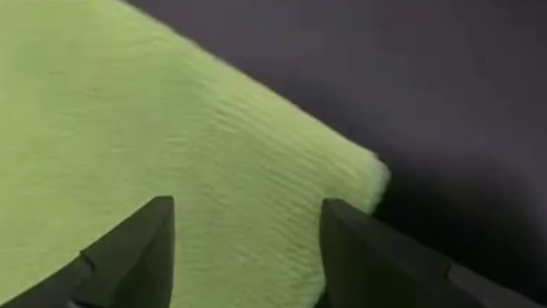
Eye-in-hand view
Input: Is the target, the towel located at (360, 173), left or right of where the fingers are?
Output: right
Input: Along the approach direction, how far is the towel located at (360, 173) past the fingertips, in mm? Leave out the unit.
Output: 14
